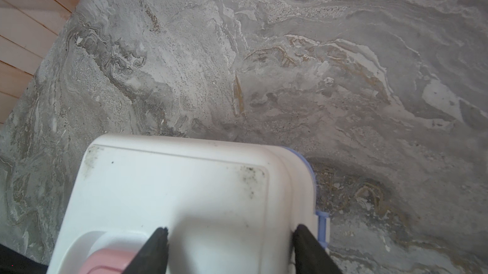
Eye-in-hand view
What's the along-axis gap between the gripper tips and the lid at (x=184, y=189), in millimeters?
15 millimeters more.
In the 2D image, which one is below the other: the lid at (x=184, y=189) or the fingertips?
In the 2D image, the fingertips are below the lid at (x=184, y=189).
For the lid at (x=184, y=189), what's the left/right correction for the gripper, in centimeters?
That's 1.9 centimeters left.
